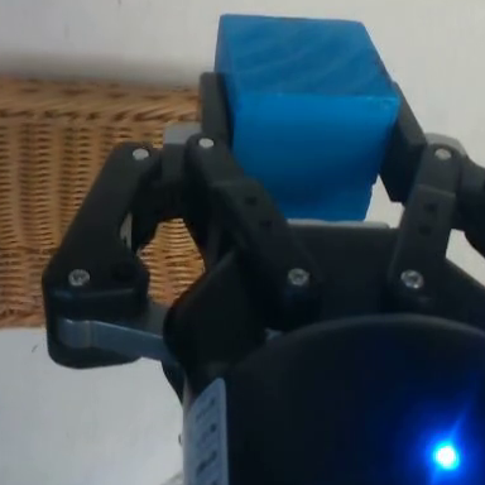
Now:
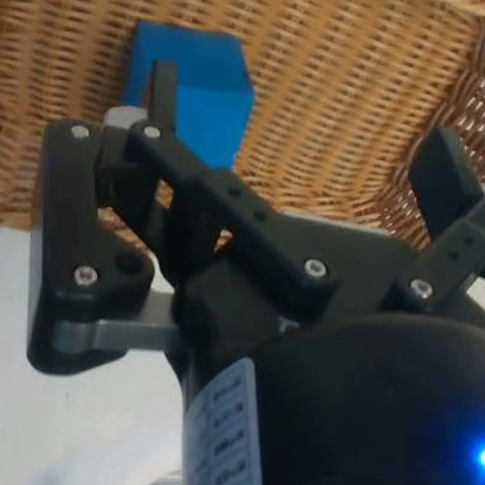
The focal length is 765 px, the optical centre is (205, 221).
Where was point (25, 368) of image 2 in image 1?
[24, 415]
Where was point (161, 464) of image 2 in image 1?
[166, 469]
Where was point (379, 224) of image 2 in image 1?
hidden
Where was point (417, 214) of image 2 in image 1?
hidden
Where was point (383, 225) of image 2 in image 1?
hidden
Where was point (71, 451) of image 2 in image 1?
[86, 472]
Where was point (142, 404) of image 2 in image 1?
[128, 427]
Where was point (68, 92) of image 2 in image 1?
out of view
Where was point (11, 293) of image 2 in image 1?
out of view
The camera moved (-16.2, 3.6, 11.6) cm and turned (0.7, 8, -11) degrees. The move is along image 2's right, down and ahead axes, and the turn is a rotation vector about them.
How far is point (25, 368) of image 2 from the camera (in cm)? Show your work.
In image 1: (24, 415)
Lens distortion: small
With the camera's turn undone = (24, 415) rotated by (-0.7, -8, 11) degrees = (-131, 384)
Shift in x = -131 - 25 = -156 px
Pixels from centre = -131 - 205 = -336 px
Depth = (focal length × move right - pixels from centre × move ahead) / shift = (765 × (-16.2) - (-336) × 11.6) / (-156) = (-12393 - (-3897.6)) / (-156) = -8495.4 / (-156) = 54.5 cm
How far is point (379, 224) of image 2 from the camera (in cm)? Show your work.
In image 1: hidden, so can't triangulate
Depth ≈ 45.9 cm
